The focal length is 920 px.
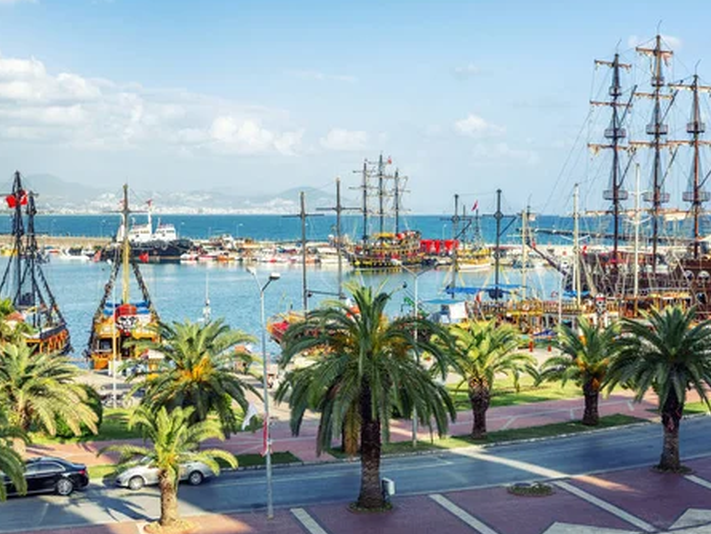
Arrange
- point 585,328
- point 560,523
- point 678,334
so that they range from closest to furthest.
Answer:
point 560,523 < point 678,334 < point 585,328

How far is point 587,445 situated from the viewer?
3846 centimetres

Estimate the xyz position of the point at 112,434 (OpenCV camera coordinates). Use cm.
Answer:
(-1054, 725, 3971)

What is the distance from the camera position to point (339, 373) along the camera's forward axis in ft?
93.9

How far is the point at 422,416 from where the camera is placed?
29233 mm

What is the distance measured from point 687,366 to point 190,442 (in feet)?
58.5

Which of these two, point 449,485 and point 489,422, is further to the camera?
point 489,422

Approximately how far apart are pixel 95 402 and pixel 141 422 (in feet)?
32.2

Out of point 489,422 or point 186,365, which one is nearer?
point 186,365

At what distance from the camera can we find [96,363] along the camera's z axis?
62.6 metres

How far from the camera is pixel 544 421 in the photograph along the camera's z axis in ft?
142

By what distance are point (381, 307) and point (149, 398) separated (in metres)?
10.2

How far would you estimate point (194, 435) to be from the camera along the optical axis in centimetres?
2840

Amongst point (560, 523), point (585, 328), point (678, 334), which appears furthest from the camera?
point (585, 328)

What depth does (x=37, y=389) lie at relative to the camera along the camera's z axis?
110 feet

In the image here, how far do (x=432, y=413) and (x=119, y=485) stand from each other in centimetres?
1133

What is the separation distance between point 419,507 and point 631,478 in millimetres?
8508

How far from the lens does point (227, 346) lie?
3481 centimetres

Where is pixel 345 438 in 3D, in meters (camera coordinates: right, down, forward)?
(-0.37, 6.59, 35.13)

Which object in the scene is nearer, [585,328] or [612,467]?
[612,467]

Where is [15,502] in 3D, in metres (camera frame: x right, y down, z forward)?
(-11.12, 7.70, 29.80)

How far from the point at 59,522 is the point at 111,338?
124 feet

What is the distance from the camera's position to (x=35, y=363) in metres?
33.9
